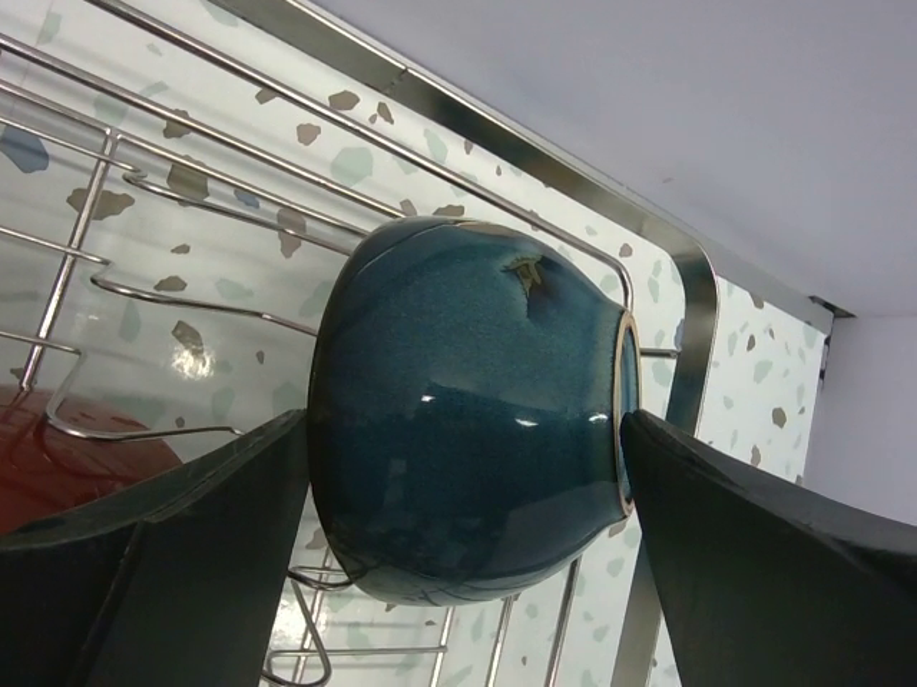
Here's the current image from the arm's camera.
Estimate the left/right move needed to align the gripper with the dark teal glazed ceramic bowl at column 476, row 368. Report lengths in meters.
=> 0.003 metres right.
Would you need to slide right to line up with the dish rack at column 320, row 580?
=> No.
